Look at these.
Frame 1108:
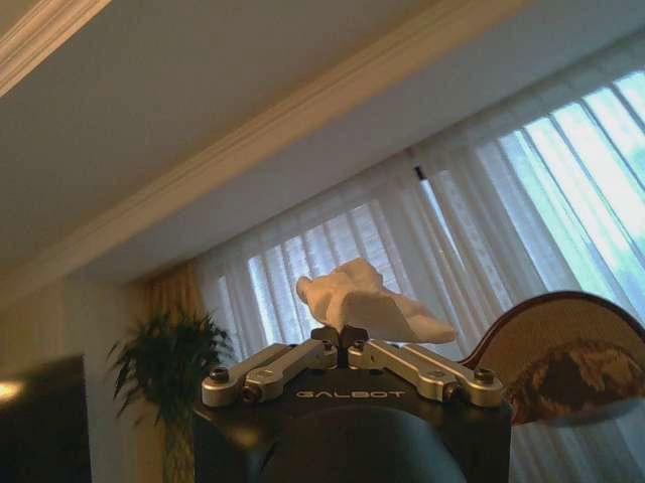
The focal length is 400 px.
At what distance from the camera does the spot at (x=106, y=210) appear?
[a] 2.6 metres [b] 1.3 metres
a

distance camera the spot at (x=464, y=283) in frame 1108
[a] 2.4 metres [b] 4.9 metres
a

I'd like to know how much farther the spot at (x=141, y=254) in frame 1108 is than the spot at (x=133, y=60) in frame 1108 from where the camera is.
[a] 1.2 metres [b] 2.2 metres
a

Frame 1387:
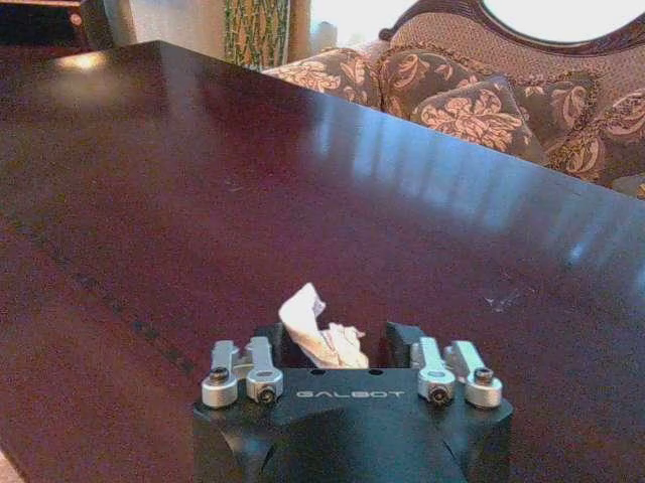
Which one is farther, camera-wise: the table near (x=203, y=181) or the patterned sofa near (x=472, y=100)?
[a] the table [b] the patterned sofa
b

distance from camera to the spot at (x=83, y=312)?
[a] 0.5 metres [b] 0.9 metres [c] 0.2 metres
c

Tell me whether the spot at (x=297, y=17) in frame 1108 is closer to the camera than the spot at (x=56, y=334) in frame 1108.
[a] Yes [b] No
a

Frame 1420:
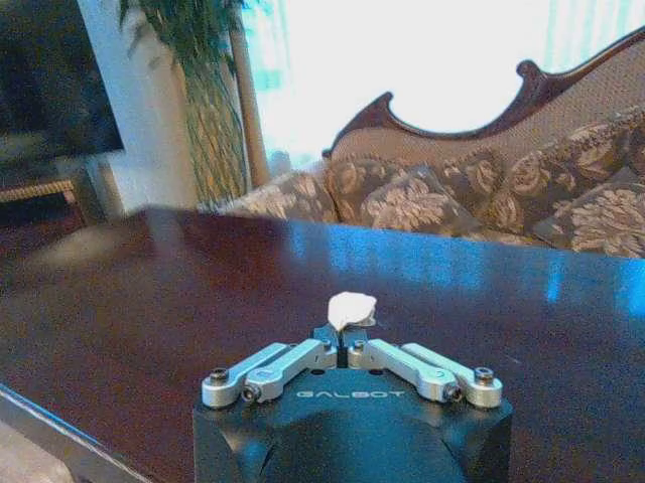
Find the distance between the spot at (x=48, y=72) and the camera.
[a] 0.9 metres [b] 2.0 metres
b

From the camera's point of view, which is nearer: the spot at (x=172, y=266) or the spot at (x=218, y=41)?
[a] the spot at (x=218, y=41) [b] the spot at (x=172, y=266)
b

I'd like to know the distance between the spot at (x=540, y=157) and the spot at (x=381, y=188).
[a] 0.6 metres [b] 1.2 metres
a

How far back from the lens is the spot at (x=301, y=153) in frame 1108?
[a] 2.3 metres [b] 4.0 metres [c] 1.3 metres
a

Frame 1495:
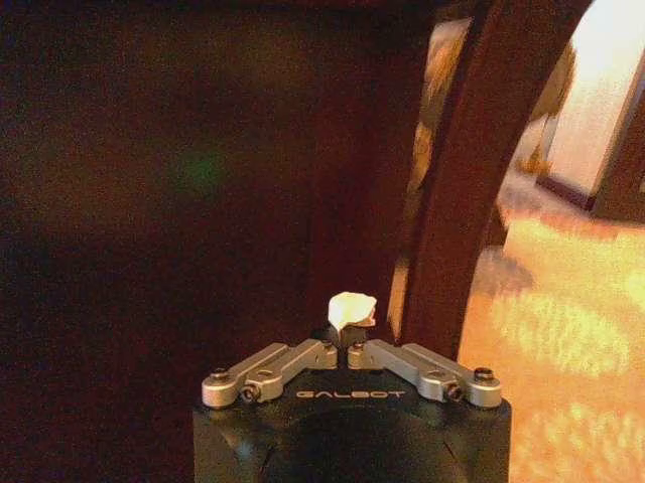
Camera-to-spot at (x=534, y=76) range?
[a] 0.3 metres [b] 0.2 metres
a

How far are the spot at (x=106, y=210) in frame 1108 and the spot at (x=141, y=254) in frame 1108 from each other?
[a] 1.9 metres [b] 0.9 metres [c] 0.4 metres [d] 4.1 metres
c

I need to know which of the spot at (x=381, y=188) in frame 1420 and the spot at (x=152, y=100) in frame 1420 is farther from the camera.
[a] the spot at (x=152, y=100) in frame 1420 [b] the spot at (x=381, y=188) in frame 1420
a

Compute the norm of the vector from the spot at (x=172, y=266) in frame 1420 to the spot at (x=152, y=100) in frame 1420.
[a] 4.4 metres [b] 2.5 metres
b

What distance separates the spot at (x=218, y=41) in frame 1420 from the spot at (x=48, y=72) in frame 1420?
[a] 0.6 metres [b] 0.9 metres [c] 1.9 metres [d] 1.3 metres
b

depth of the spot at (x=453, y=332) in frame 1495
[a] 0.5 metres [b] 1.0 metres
a

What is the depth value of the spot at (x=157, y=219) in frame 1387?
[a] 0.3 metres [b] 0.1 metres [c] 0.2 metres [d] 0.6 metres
a

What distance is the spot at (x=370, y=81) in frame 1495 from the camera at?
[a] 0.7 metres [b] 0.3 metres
a

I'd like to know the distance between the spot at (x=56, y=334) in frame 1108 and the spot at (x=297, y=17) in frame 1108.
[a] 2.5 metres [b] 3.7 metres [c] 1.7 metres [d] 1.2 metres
a

